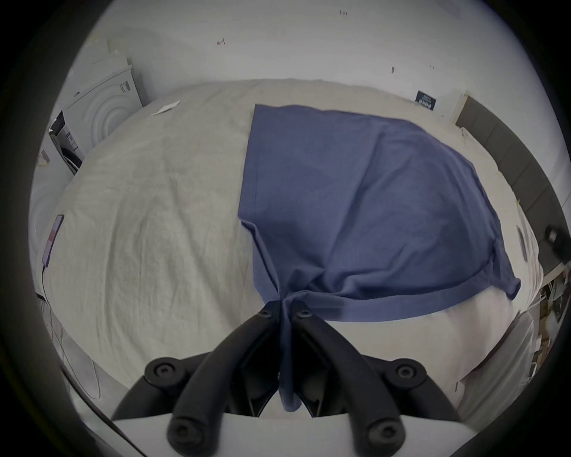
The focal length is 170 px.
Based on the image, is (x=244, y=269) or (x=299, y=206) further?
(x=299, y=206)

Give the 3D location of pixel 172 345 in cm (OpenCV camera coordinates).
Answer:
(-11.2, 11.6, 11.5)

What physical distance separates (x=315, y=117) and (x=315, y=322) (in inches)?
15.55

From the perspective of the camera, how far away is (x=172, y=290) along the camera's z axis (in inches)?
5.68

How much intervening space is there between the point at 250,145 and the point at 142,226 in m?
0.21

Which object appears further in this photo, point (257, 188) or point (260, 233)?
point (257, 188)

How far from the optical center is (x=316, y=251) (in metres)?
0.17

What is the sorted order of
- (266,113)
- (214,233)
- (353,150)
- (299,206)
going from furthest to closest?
(266,113), (353,150), (299,206), (214,233)

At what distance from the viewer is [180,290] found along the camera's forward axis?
14.5 centimetres

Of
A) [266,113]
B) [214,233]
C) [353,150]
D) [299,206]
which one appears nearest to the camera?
[214,233]

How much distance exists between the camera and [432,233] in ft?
0.60

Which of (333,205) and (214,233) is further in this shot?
(333,205)

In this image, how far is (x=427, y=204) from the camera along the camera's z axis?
21.6 cm

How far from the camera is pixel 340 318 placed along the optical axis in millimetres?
132

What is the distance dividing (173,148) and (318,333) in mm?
373

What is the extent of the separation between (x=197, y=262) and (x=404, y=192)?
30.5 centimetres

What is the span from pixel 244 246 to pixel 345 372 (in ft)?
0.49

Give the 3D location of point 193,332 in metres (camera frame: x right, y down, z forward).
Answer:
(-0.088, 0.099, 0.125)

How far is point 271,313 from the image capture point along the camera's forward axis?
3.49 inches

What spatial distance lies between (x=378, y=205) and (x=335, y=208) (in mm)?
67

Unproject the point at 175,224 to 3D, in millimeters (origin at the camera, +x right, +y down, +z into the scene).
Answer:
(-140, -6, 183)

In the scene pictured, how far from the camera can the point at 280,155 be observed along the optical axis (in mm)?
247

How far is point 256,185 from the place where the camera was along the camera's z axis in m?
0.21
